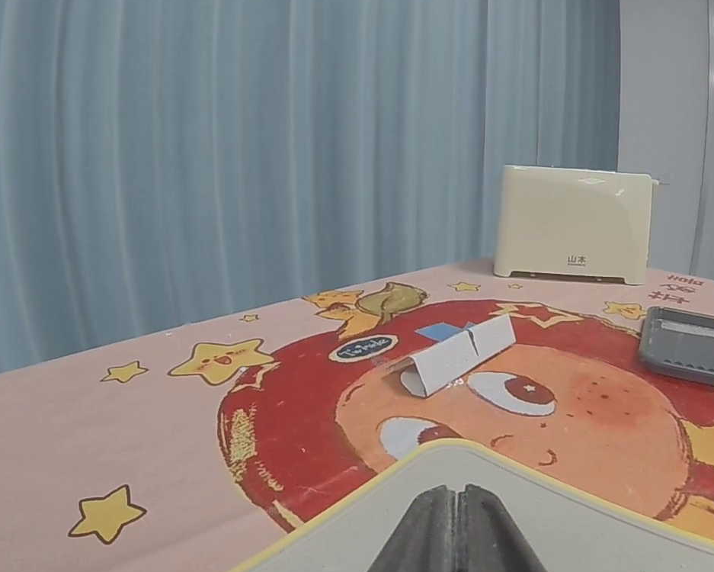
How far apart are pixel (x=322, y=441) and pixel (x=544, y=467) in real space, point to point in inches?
4.7 inches
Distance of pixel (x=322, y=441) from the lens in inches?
8.4 inches
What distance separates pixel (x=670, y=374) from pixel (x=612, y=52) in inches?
110.4 inches
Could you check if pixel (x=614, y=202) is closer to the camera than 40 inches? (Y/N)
Y
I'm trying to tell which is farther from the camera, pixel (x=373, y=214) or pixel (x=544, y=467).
pixel (x=373, y=214)
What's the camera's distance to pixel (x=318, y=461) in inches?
7.8 inches
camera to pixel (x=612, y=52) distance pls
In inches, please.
80.0 inches
